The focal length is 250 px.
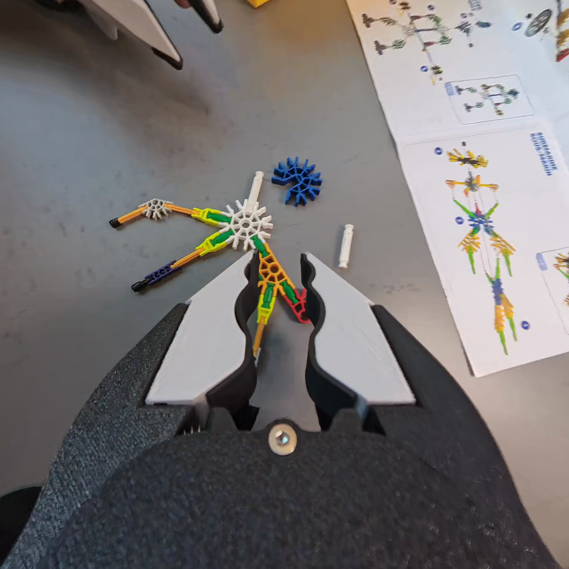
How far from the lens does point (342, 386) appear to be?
0.07m

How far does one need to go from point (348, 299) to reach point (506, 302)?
16.8 centimetres

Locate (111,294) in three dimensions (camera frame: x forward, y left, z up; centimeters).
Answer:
(16.2, 11.3, -0.7)

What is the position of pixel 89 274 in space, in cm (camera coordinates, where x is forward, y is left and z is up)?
(16.3, 12.8, 0.6)

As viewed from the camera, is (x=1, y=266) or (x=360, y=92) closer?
(x=1, y=266)

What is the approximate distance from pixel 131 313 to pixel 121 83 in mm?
180

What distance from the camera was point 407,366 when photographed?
0.07m

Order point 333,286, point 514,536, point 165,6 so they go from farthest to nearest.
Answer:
point 165,6, point 333,286, point 514,536

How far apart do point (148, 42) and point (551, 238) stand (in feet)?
1.03

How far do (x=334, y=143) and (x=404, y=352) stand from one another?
182mm

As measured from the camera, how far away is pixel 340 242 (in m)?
0.18

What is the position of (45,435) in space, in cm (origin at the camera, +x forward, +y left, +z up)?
(14.5, 13.9, -8.8)

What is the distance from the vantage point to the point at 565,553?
16.0cm

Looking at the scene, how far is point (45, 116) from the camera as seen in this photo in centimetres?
17.9

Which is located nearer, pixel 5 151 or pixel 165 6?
pixel 5 151

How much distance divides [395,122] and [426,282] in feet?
0.45

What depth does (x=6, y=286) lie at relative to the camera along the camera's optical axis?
156mm

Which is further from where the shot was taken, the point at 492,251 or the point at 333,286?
the point at 492,251

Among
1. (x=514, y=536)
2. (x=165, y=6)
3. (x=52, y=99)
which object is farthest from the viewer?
(x=165, y=6)

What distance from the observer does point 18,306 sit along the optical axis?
0.15 meters

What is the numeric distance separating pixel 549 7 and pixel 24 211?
1.472 feet

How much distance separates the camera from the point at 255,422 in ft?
0.52

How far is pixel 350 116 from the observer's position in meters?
0.20
